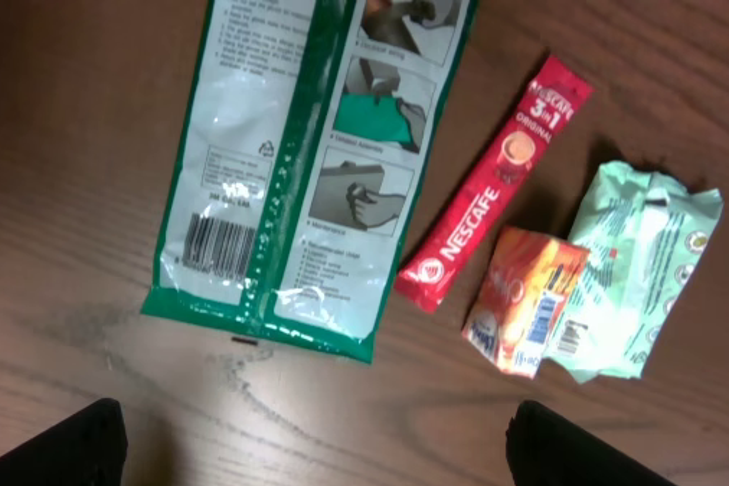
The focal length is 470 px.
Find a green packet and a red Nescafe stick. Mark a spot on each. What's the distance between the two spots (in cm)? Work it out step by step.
Green packet: pixel (644, 224), depth ~ 26.3 cm
Red Nescafe stick: pixel (558, 93), depth ~ 25.7 cm
Gap across the image ~ 8.9 cm
Depth gap = 26.3 - 25.7 = 0.6 cm
Straight-line distance = sqrt(gap across the image**2 + depth gap**2) = sqrt(8.9**2 + 0.6**2) = 8.9 cm
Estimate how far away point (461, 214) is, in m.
0.268
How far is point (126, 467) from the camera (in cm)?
30.3
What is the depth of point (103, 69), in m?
0.248
